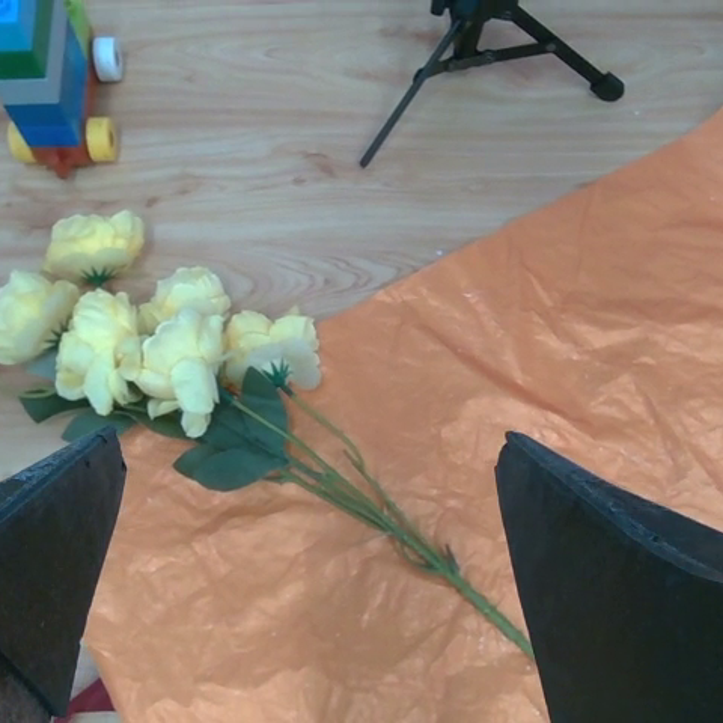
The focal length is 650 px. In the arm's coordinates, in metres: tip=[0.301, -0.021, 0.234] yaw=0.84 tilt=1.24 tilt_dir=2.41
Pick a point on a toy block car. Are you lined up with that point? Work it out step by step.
Toy block car: at (44, 61)
Going straight down, the gripper lands at: (310, 537)
Offset right in the picture ≈ -0.143 m
Offset up in the picture ≈ 0.233 m
Picture right, in the arm's axes = (cos(yaw), sin(yaw)) = (cos(0.84), sin(0.84)) = (0.667, 0.745)
Picture up, in the arm's axes = (-sin(yaw), cos(yaw)) = (-0.745, 0.667)
Move = offset right × picture right + offset up × picture up = -0.143 × (0.667, 0.745) + 0.233 × (-0.745, 0.667) = (-0.269, 0.049) m
New position = tip + move = (0.301, -0.021) + (-0.269, 0.049) = (0.032, 0.028) m
Distance to move = √((-0.269)² + 0.049²) = 0.273 m
Lined up (within 0.02 m)? 0.273 ≥ 0.02, so no
